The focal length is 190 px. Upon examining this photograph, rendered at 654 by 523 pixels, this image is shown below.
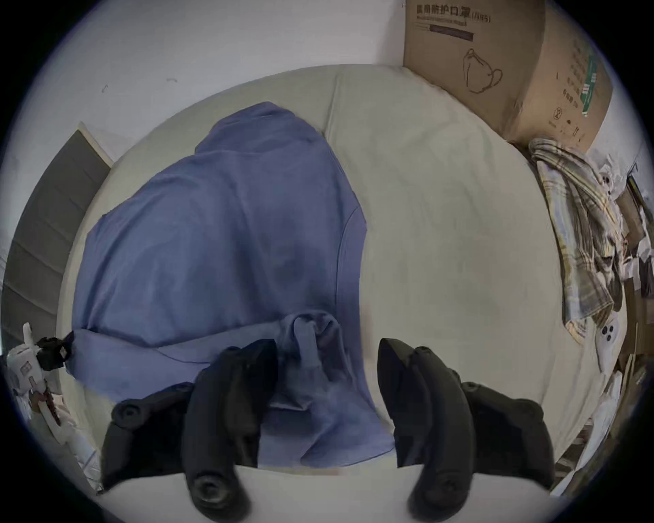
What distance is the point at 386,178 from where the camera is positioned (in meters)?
0.19

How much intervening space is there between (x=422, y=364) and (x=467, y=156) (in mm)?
283

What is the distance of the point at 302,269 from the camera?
0.19m

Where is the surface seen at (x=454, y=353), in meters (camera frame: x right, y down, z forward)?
(0.099, 0.071, 0.118)

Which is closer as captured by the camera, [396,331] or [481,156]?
[396,331]

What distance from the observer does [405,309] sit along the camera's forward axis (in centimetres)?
13.6

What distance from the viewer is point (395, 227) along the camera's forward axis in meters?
0.16

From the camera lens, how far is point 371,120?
0.24m

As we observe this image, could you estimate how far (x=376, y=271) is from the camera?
14.9 centimetres

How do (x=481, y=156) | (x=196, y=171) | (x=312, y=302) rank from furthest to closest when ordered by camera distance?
(x=196, y=171) > (x=481, y=156) > (x=312, y=302)

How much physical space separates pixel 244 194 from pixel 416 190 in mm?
210

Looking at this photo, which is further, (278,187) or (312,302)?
(278,187)

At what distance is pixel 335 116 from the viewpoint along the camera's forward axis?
0.25 m

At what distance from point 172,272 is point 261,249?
0.13 metres

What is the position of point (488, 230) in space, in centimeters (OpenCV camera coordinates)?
(17.1, -3.3, 15.6)

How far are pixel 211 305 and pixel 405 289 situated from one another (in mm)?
191

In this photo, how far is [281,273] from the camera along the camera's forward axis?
19.1 cm

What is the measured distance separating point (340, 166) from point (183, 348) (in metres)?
0.26

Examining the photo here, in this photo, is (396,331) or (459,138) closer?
(396,331)

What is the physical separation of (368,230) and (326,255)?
0.144 feet

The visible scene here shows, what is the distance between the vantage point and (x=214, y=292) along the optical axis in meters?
0.19

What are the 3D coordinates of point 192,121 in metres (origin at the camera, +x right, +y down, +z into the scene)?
(-0.384, -0.401, 0.365)

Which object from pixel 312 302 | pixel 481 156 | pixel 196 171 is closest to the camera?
pixel 312 302
